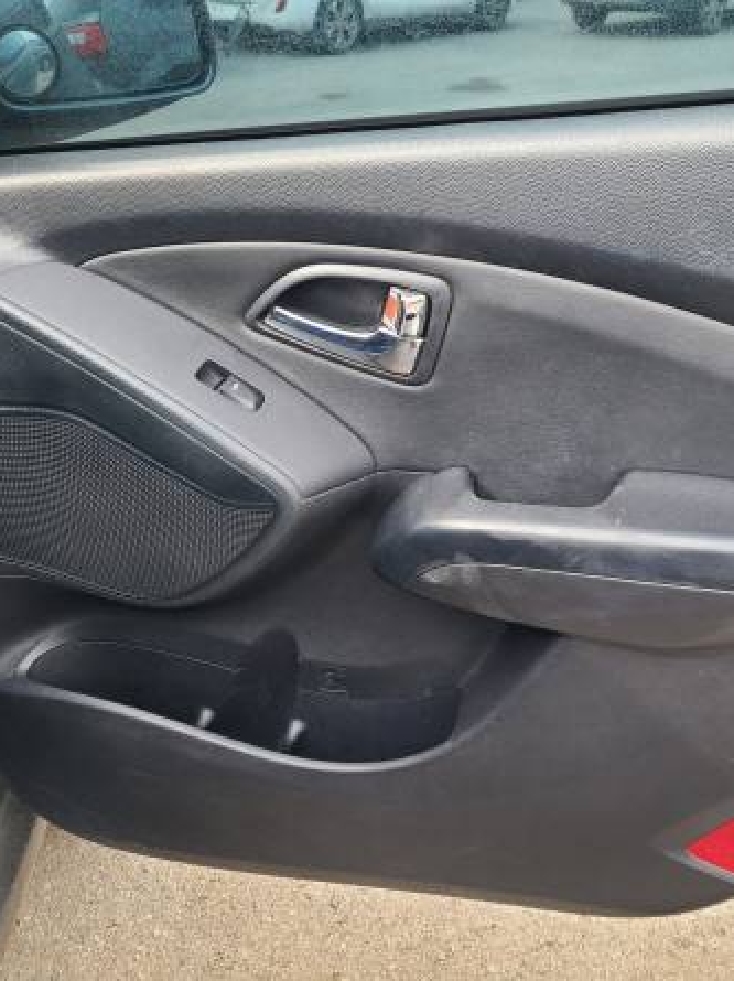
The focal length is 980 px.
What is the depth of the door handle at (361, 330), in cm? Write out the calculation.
Edge pixels: (253, 302), (438, 353)
Real size ≈ 14.5 cm
Size in the image = √((438 - 253)² + (353 - 302)²) = 192 px
Distance from the camera = focal length × real size / size in the image = 980 × 14.5 / 192 = 74.0 cm
